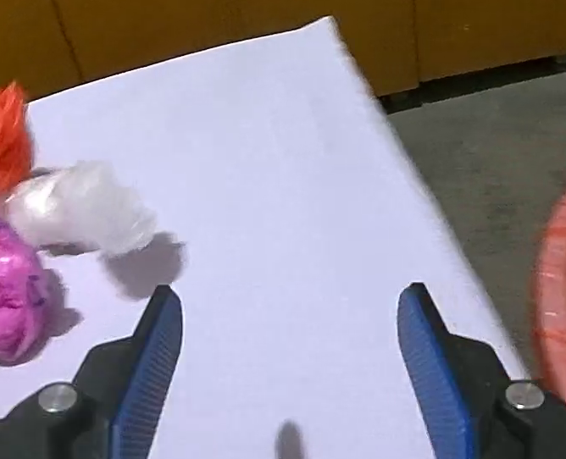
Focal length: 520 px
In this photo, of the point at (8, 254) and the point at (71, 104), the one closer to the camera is the point at (8, 254).
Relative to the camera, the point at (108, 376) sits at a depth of 0.087 m.
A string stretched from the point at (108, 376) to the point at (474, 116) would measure 1.174 m.
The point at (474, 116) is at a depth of 1.124 m.
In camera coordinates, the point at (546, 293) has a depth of 0.202 m.
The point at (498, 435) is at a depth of 0.073 m.
